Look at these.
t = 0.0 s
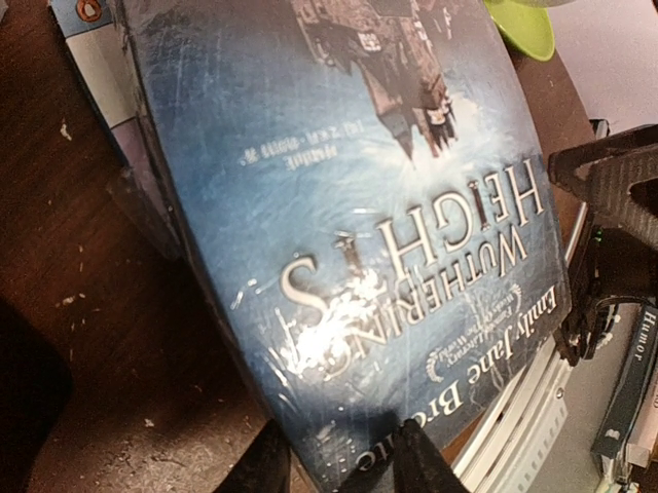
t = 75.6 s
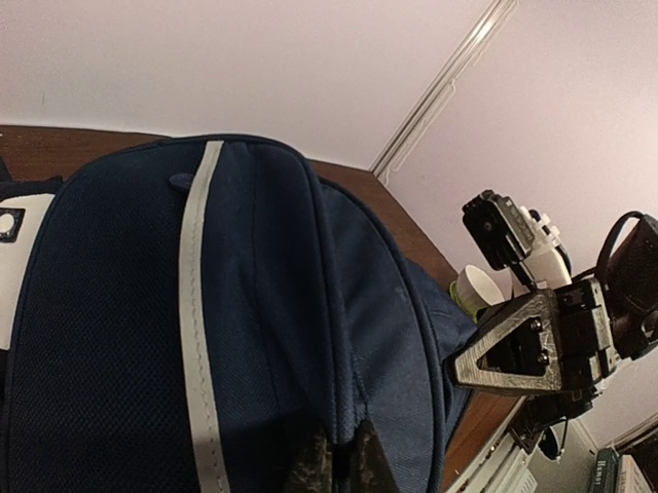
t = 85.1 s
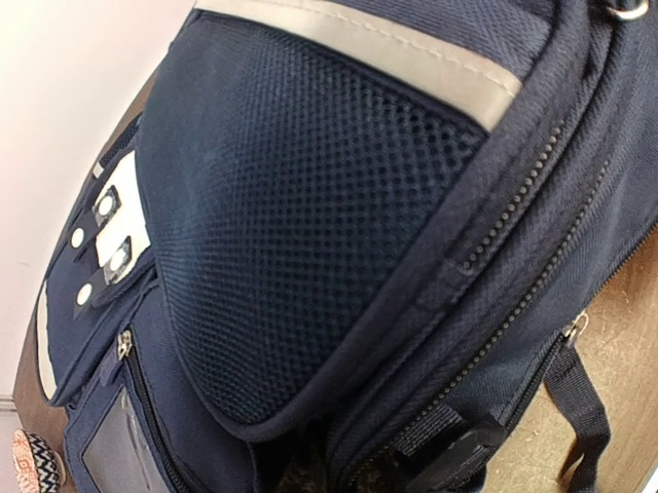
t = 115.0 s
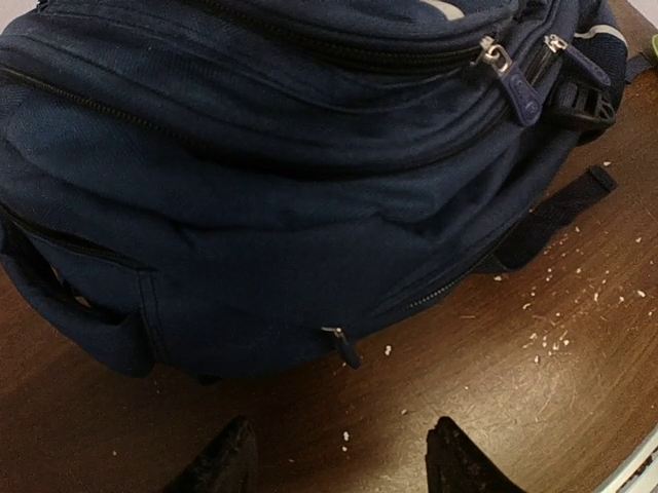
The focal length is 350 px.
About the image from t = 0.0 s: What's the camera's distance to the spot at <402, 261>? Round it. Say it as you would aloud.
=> nine centimetres
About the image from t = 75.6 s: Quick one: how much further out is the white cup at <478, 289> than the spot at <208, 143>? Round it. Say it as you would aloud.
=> forty-eight centimetres
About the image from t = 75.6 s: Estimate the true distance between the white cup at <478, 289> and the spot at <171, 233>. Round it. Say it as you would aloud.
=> sixty-three centimetres
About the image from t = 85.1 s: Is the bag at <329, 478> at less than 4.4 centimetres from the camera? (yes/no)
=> no
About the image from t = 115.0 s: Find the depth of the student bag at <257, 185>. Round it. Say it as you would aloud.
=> eight centimetres
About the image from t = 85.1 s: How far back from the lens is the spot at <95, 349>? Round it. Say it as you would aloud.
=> sixteen centimetres
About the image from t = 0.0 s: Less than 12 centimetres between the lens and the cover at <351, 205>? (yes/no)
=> yes
